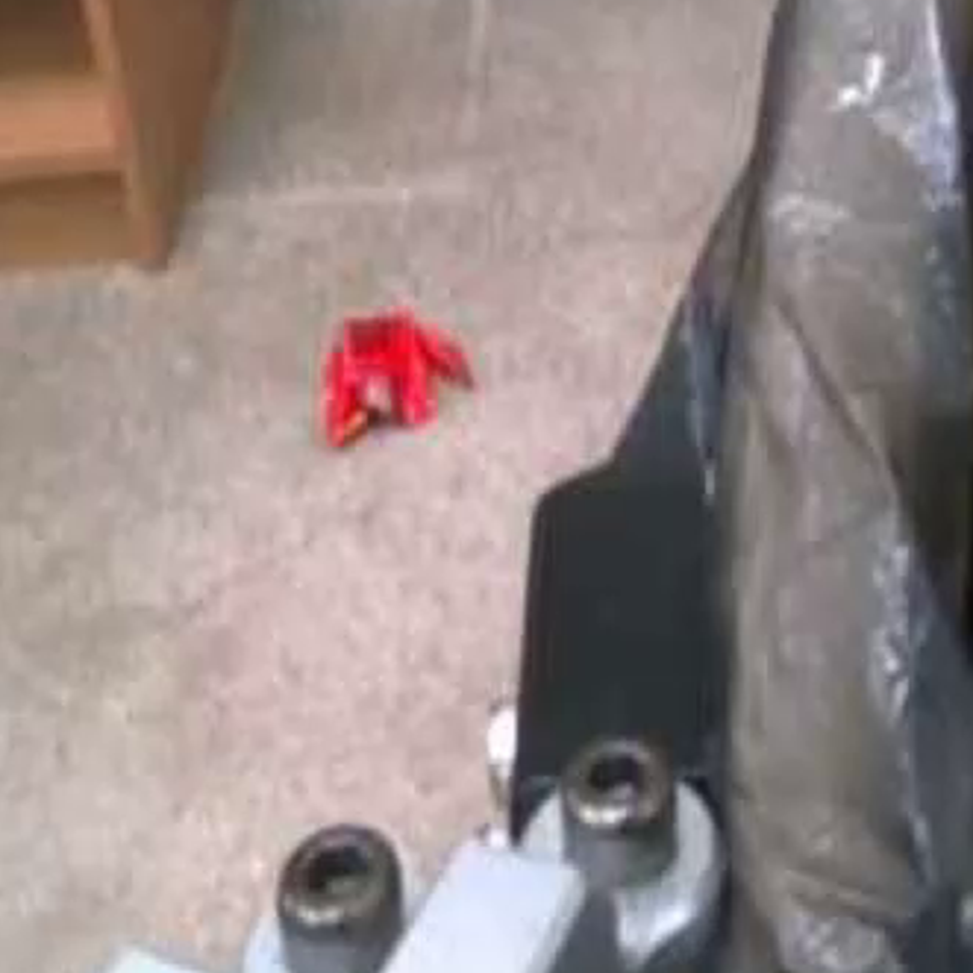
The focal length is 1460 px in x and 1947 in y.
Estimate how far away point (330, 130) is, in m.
1.048
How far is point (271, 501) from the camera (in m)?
0.799
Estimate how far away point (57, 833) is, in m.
0.664
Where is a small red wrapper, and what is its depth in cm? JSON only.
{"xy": [392, 371], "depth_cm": 83.9}
